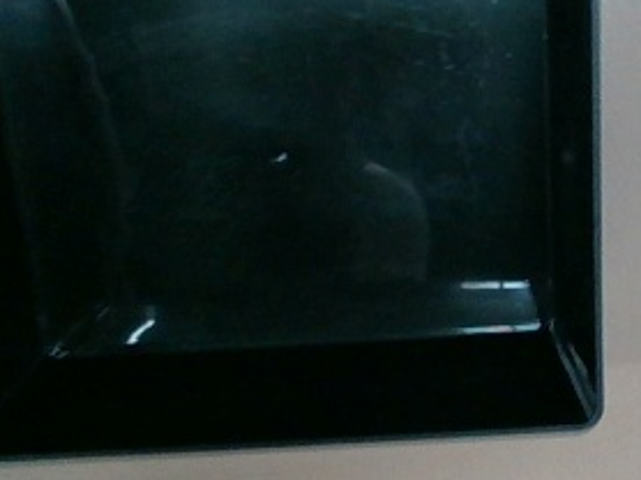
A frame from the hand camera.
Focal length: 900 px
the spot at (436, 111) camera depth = 48.3 centimeters.
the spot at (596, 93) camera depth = 41.1 centimeters.
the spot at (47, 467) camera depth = 58.5 centimeters.
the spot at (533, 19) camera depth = 46.2 centimeters.
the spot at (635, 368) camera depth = 52.3 centimeters.
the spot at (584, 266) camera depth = 44.9 centimeters.
